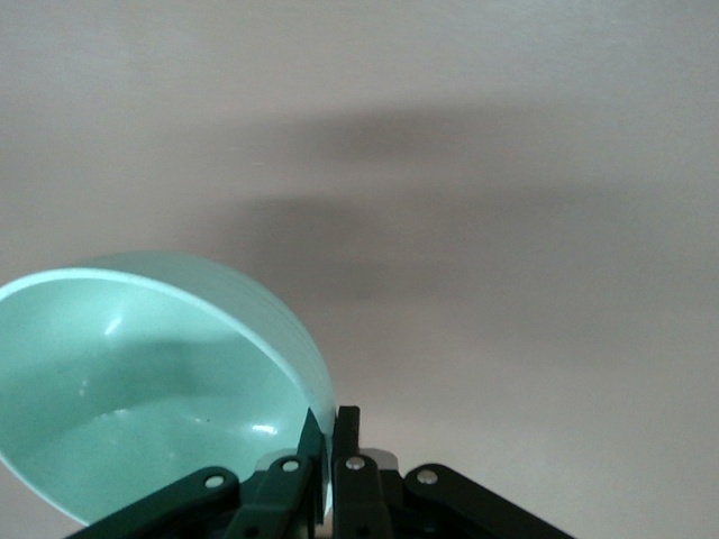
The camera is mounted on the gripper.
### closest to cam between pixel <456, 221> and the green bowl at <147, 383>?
the green bowl at <147, 383>

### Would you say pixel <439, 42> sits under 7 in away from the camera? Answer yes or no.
no

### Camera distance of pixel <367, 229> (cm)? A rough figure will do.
approximately 29 cm

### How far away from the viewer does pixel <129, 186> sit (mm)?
approximately 313 mm

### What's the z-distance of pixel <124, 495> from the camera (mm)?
approximately 169 mm

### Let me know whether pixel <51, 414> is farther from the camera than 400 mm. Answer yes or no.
no

